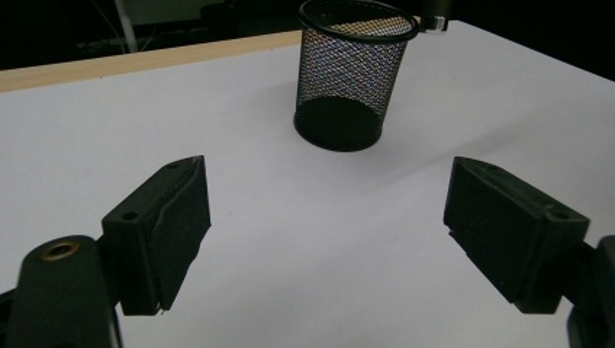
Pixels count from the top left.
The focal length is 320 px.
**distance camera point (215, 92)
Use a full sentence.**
Relative to the camera, point (215, 92) sits at a depth of 12.7 inches.

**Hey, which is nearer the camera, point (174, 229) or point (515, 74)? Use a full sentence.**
Of point (515, 74) and point (174, 229), the one nearer the lens is point (174, 229).

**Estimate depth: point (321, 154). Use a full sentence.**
The range from the camera to point (321, 154) is 10.4 inches.

